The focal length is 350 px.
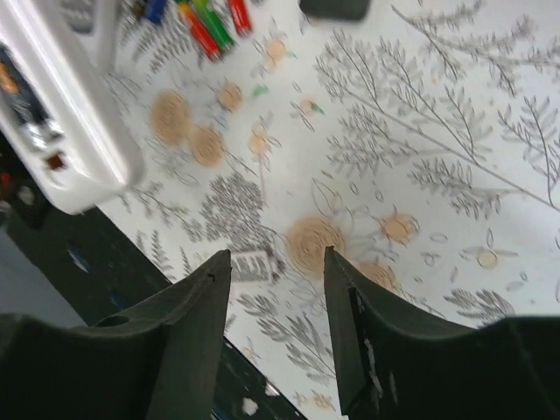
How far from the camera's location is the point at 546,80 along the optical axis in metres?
0.158

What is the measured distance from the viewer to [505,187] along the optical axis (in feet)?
0.564

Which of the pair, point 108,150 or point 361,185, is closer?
point 108,150

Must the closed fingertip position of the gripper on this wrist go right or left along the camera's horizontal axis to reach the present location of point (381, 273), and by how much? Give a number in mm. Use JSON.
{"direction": "right", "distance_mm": 62}

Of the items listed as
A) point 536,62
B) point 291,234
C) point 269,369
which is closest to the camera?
point 536,62

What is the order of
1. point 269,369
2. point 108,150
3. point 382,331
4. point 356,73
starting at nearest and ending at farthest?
point 382,331 → point 108,150 → point 356,73 → point 269,369

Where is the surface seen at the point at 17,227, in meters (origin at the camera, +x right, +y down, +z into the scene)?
(-0.297, 0.016, 0.383)

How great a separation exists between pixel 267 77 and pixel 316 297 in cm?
14.7

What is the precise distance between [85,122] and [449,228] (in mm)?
179

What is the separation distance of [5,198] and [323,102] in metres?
0.373

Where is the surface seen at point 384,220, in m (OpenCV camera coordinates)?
(0.061, 0.004, 0.201)

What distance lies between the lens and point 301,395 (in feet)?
0.810

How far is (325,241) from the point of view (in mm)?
220

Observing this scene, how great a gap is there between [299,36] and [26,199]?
329mm

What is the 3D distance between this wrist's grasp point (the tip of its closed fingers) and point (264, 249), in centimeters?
9.2

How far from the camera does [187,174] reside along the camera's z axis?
10.27 inches

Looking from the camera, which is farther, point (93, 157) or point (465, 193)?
point (465, 193)

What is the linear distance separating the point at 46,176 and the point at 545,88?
222 millimetres

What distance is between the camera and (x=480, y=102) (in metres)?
0.171

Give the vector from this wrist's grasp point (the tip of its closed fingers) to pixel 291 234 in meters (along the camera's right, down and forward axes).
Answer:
(0.009, -0.005, 0.080)

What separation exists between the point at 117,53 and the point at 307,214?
0.667 feet

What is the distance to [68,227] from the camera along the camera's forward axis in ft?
1.120

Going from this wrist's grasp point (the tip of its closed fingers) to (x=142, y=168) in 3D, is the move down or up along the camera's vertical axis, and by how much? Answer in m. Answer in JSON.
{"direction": "up", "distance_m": 0.037}

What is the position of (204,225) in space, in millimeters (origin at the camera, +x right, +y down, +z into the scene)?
(-58, 9, 262)

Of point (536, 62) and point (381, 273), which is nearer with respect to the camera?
point (536, 62)

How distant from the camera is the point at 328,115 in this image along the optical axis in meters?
0.206

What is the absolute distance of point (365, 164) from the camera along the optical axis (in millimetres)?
201
